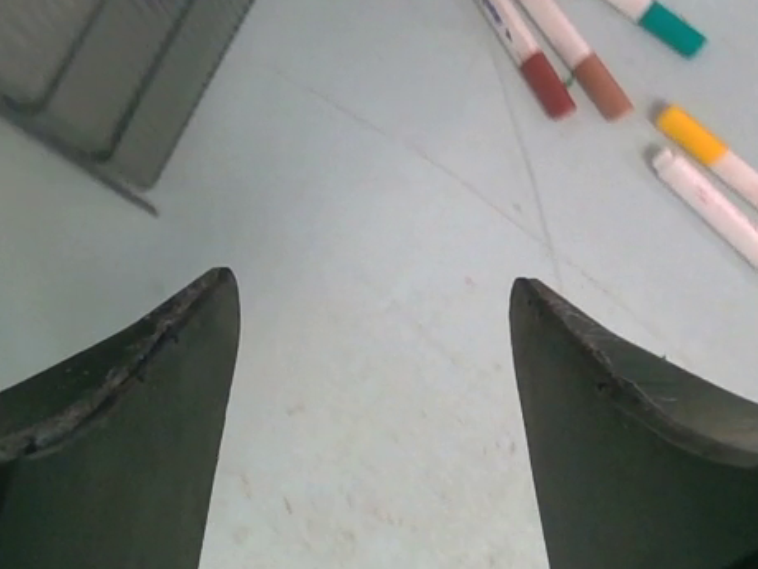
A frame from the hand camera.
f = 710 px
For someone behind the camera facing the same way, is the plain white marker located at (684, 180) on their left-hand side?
No.
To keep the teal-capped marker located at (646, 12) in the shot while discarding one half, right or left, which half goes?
Left.
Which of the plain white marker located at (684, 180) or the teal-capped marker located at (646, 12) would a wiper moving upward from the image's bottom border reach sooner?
The plain white marker.
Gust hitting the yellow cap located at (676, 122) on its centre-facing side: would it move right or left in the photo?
Right.
